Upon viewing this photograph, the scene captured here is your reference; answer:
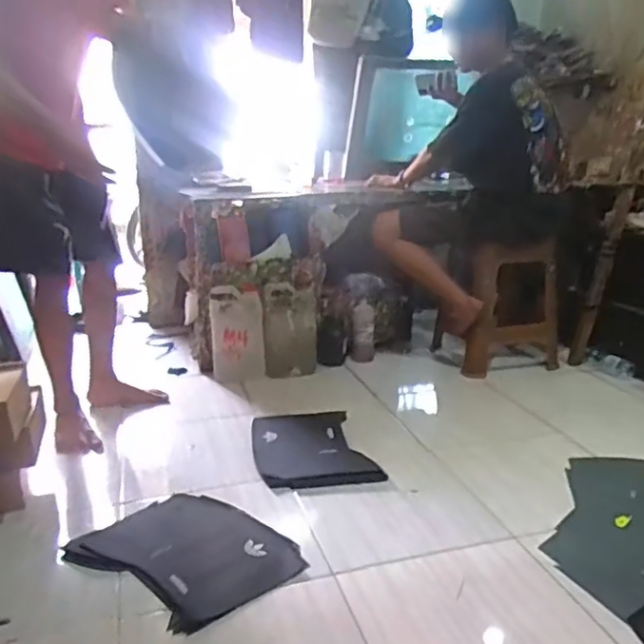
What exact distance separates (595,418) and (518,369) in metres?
0.284

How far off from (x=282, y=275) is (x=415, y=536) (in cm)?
104.0

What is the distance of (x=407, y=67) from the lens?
7.987ft

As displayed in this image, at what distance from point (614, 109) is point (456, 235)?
3.311 feet

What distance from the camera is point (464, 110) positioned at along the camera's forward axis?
1.955 meters

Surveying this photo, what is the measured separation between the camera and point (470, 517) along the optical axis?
1409mm

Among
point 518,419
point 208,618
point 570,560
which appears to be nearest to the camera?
point 208,618

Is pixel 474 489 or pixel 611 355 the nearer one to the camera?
pixel 474 489

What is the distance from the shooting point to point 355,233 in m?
2.354

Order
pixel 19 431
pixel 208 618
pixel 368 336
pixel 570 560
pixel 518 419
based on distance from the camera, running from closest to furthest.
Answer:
pixel 208 618
pixel 570 560
pixel 19 431
pixel 518 419
pixel 368 336

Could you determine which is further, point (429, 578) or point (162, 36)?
point (162, 36)

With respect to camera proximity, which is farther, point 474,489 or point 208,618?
point 474,489

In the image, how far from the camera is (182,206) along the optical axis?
2421mm

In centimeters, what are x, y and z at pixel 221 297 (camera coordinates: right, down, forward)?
(-33.1, -8.0, 207.7)

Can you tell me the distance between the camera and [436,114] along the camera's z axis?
2.545m

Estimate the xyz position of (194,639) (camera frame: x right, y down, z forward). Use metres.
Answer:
(-0.211, 0.525, 1.023)

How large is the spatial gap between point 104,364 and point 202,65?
1.193 metres

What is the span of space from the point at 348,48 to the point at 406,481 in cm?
172.2

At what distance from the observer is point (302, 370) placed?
2120mm

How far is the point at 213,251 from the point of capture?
2.107 m

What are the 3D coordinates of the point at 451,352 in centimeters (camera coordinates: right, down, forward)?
(48.2, 11.4, 235.0)

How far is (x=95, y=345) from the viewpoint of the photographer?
1914mm

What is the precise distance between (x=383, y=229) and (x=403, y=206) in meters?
0.111
